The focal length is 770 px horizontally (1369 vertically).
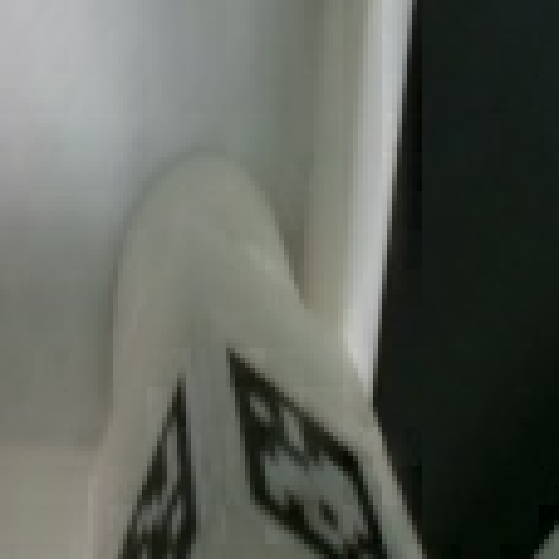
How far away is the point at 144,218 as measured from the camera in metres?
0.14

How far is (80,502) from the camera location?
0.472ft

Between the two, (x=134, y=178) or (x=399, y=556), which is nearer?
(x=399, y=556)

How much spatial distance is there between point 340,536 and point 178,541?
1.8 cm

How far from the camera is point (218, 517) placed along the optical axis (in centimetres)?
7.4

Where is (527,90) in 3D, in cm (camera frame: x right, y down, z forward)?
(4.8, -2.1, 15.9)

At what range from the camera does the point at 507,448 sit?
6.96 inches

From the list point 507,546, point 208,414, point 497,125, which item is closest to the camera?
point 208,414

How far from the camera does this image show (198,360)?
0.301ft

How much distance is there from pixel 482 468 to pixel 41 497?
0.311 feet

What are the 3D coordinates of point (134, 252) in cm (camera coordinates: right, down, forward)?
(-2.7, -0.3, 14.1)

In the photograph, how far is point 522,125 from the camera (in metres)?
0.16

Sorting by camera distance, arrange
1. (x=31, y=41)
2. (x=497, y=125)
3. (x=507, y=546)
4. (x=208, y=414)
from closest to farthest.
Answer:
(x=208, y=414)
(x=31, y=41)
(x=497, y=125)
(x=507, y=546)

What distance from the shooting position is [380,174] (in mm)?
129

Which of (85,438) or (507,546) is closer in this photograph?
(85,438)

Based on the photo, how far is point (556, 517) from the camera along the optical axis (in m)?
0.18

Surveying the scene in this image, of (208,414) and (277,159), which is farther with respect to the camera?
(277,159)

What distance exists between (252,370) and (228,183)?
0.159 feet

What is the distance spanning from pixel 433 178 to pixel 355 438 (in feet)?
0.20

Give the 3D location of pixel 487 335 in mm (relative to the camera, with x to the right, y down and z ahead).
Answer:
(43, 7, 169)

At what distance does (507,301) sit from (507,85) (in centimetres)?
2.6

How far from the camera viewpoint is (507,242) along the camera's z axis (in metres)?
0.17
